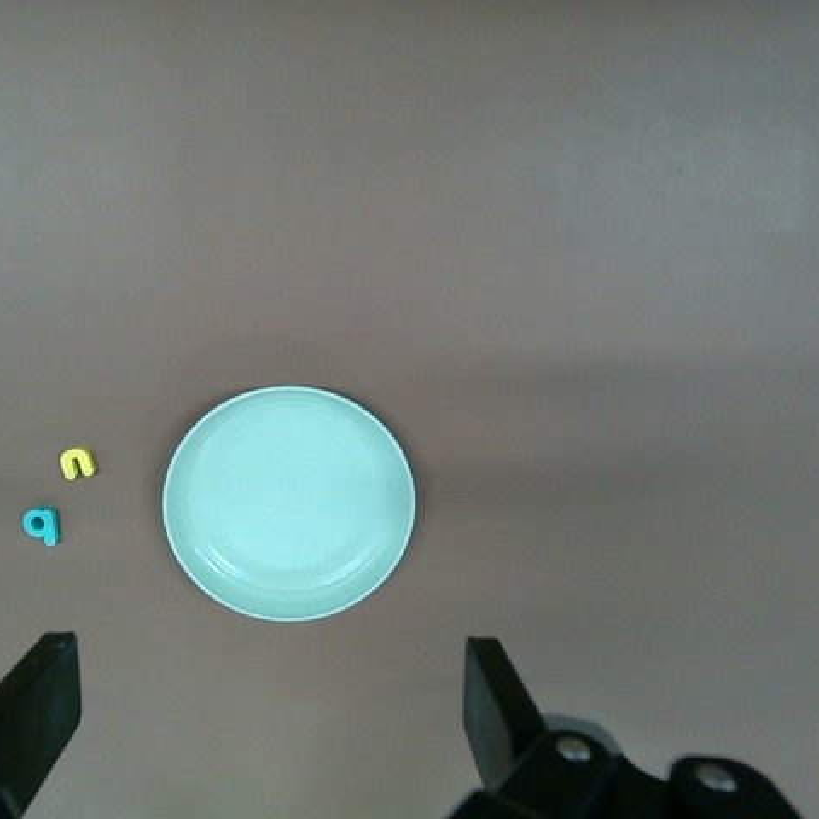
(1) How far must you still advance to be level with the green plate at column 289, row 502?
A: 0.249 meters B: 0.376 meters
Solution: B
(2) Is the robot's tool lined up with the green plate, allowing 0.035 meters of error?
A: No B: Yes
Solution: A
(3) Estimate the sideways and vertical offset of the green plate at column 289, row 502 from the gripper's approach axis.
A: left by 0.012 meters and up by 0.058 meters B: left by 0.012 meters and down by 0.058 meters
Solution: B
